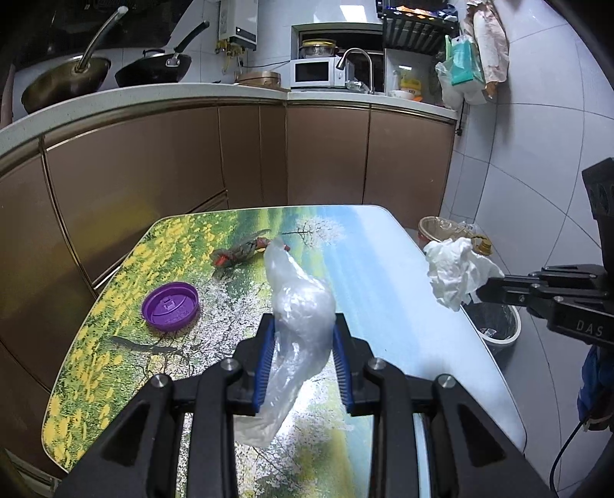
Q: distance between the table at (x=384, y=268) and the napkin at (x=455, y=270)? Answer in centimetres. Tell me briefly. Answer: From the table at (x=384, y=268) to the napkin at (x=455, y=270) it is 23.8 centimetres.
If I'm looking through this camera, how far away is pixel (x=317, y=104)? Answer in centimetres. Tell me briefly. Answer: The camera sees pixel (x=317, y=104) at a depth of 104.8 centimetres.
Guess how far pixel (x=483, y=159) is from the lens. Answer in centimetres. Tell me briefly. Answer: The distance from the camera to pixel (x=483, y=159) is 77.5 centimetres.
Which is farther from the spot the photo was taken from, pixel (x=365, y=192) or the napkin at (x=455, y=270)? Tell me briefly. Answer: Of pixel (x=365, y=192) and the napkin at (x=455, y=270), the one sitting further away is pixel (x=365, y=192).
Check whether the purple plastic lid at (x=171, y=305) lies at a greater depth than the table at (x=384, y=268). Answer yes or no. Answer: No
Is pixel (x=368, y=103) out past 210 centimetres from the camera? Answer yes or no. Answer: No
